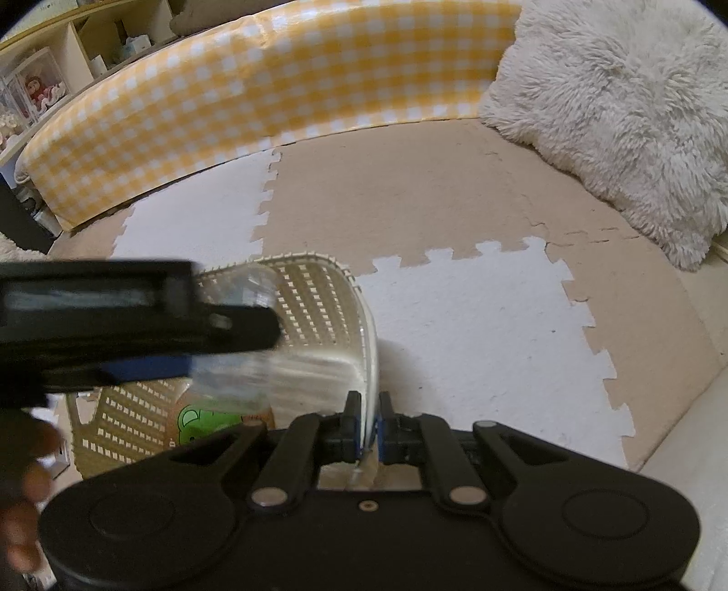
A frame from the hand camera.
Taking depth into account, pixel <416, 41> and pixel <499, 182> are 22.3 centimetres apart.
Taking depth into account, pixel <587, 175> and pixel <476, 390> are 27.8 centimetres apart.
Taking depth into account, pixel <276, 113> and pixel <427, 372> are 41.5 centimetres apart.
Along the camera's viewing axis, pixel <364, 289> is 28.4 centimetres out.
Of pixel <427, 372> and pixel <416, 41>, the camera is closer to pixel <427, 372>.
As far as I can tell, pixel <476, 390> is 22.1 centimetres from the camera.
